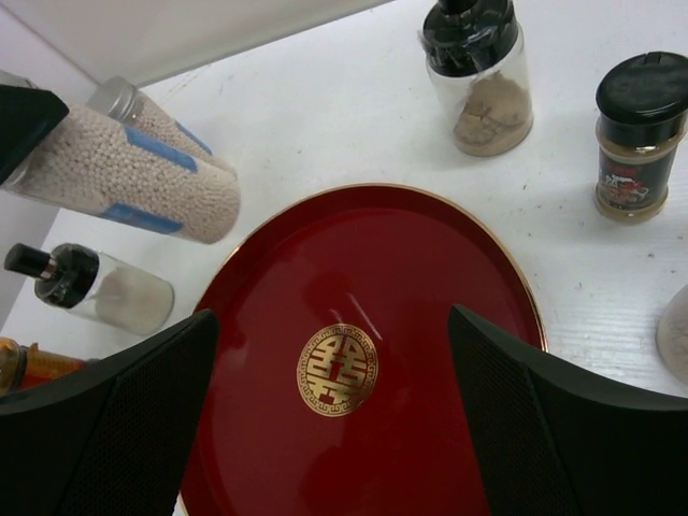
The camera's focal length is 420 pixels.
Let me know if the held shaker at (140, 177) or the black-capped bottle at (97, 290) is nearer to the fingertips. Reply in plain English.
The held shaker is the closer one.
